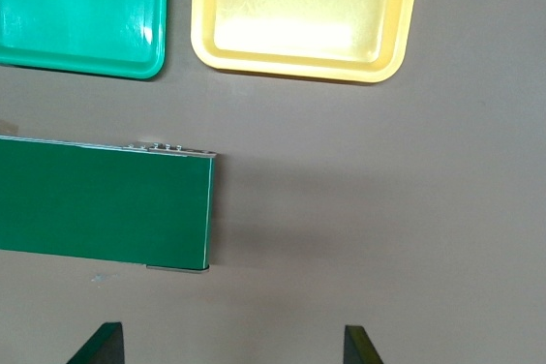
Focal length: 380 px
<question>Which way is the dark-green conveyor belt at (76,197) from the fingertips, left or right, and how far?</question>
<answer>Left by 22.1cm.</answer>
<question>what's the forward distance to the dark-green conveyor belt at (76,197) from the fingertips along the gripper's pointing direction</question>
<answer>~31.6cm.</answer>
<question>Report the distance the yellow tray at (304,8) lies ahead of the fingertips along the gripper's heading.</question>
<answer>~34.0cm.</answer>
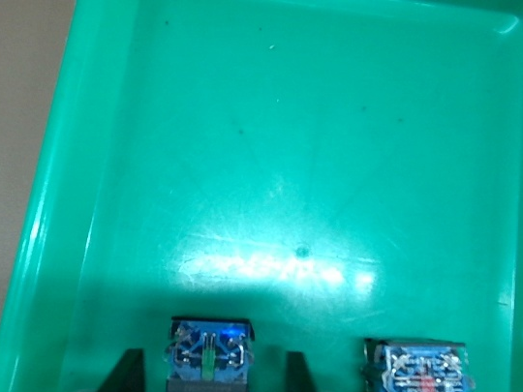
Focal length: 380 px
<question>Which way is the button at (208,373) from the fingertips, left or right, and how far?</question>
<answer>Left by 0.2cm.</answer>
